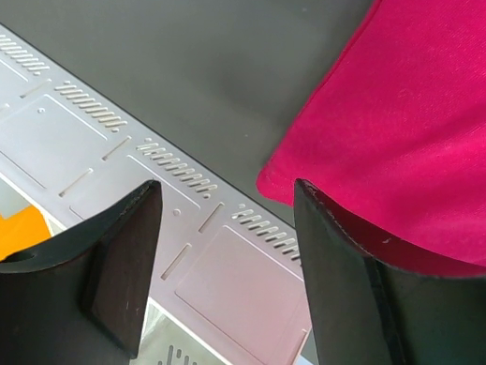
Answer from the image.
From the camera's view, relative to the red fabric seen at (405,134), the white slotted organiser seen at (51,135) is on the left.
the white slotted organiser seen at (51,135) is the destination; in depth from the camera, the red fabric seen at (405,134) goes farther
